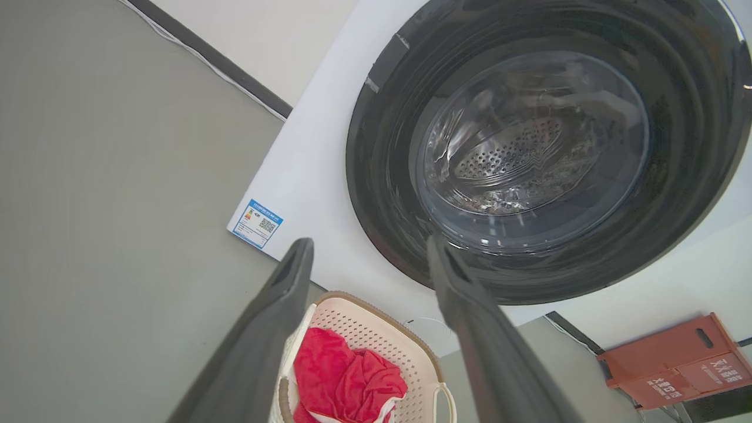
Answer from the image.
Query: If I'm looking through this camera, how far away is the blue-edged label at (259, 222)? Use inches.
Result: 21.8 inches
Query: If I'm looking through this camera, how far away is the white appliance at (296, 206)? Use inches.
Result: 20.3 inches
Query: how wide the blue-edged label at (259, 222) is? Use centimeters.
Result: 6.7 centimeters
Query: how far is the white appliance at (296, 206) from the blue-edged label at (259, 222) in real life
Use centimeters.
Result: 9.5 centimeters
